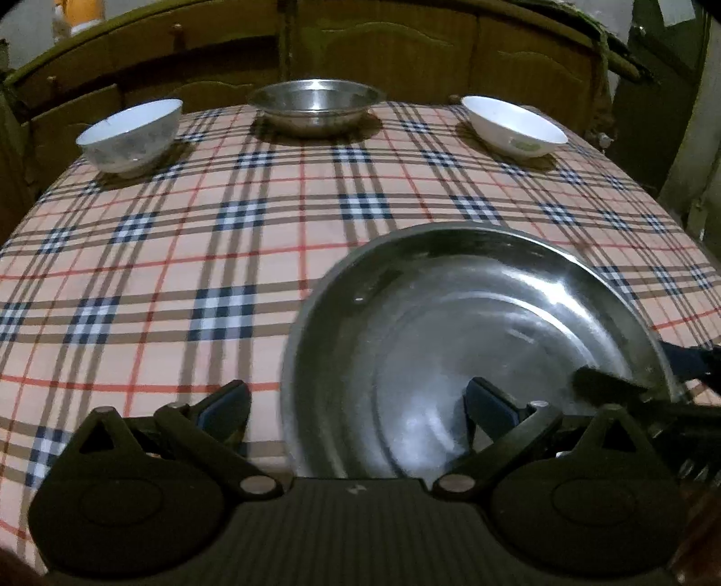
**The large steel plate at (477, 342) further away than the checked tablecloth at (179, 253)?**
no

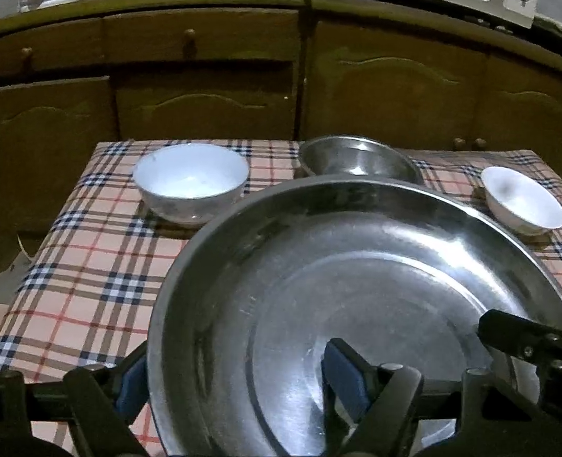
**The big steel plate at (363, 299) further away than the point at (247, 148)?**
no

